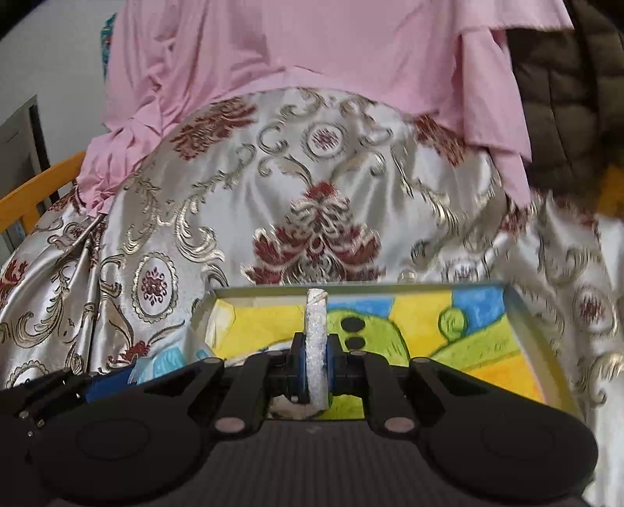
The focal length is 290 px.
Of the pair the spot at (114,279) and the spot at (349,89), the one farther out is the spot at (349,89).
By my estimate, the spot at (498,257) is 32.2 centimeters from the camera.
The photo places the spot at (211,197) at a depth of 33.9 centimeters.
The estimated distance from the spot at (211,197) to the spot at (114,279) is 16.5 centimeters.
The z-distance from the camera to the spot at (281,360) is 10.0 centimeters.
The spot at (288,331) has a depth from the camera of 29.5 centimeters.
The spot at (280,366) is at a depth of 9.7 centimeters.
